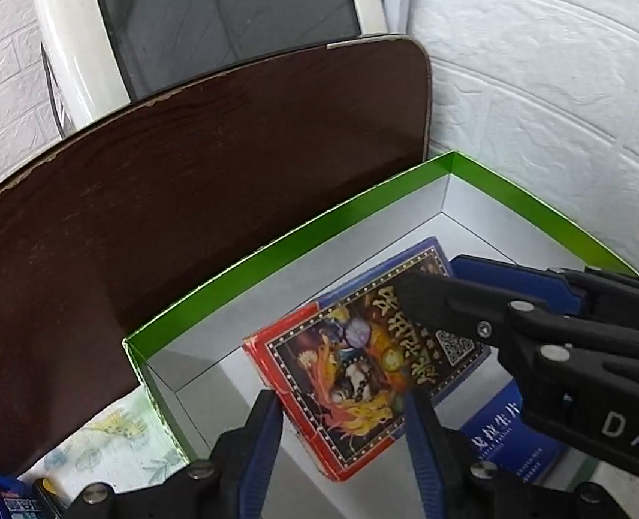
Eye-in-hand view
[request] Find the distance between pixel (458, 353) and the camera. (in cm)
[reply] 14cm
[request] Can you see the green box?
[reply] yes
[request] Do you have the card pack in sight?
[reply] yes
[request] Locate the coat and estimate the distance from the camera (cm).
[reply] not in this picture
